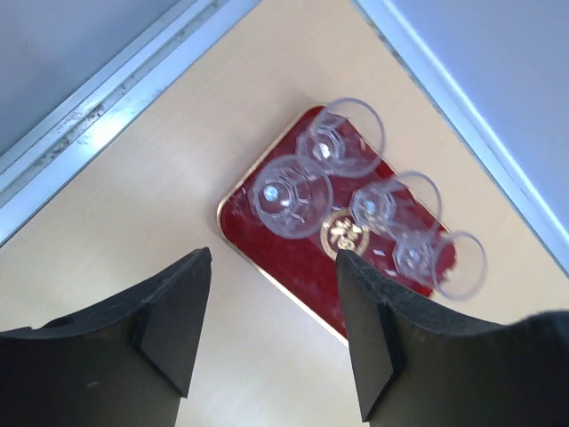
In image terms, to be aligned with the gripper, the dark red tray at pixel column 300, row 264 must travel to the left.
From the jaws, the gold emblem is off to the right as seen in the photo.
